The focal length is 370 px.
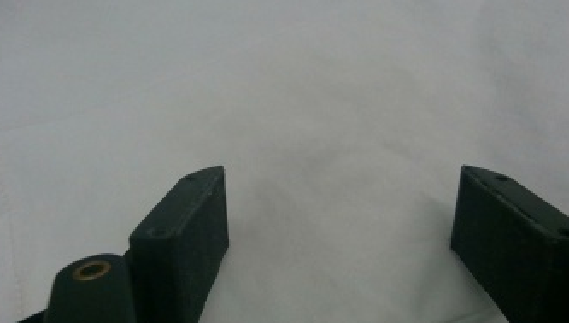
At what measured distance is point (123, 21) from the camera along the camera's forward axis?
0.556 feet

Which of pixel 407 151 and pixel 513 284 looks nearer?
pixel 513 284

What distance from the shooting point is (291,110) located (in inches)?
5.23

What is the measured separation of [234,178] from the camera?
0.12 metres

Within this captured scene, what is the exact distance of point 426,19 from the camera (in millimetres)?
150

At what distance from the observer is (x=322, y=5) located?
0.528ft

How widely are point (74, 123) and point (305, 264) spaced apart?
100 millimetres

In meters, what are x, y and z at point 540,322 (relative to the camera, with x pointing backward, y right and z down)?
(-0.060, 0.044, 0.028)

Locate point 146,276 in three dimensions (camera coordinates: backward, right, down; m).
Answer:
(-0.067, -0.025, 0.021)

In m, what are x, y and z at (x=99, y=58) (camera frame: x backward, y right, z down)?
(-0.158, -0.076, -0.042)

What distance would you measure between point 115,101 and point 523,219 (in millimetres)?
137

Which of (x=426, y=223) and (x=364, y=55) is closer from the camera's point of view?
(x=426, y=223)

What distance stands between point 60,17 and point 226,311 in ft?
0.51

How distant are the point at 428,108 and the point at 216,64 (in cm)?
8.2

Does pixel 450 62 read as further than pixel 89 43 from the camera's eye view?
No

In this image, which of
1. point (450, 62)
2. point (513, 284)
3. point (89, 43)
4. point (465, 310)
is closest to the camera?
point (513, 284)

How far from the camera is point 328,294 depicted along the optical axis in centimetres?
9.8

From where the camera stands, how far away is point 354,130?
125 mm

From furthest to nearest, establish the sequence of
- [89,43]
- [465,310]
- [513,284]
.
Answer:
[89,43]
[465,310]
[513,284]

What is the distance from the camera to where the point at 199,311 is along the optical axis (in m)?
0.08

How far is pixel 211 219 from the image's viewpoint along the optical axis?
83mm

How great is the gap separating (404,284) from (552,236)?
4.7 centimetres

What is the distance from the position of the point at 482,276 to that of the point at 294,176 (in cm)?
6.1
